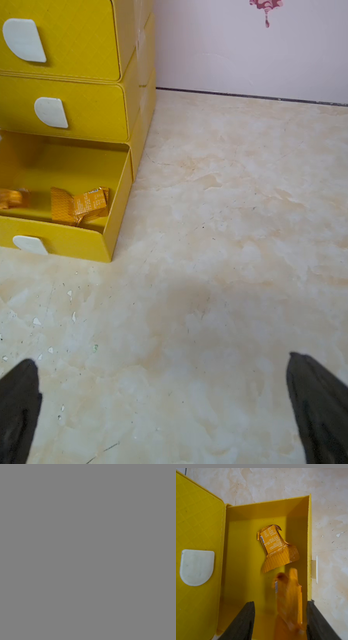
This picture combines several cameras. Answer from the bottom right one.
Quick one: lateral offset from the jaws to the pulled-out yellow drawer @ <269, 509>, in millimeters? 14 millimeters to the left.
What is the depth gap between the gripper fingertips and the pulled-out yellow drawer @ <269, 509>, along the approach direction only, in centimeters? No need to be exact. 13 centimeters.
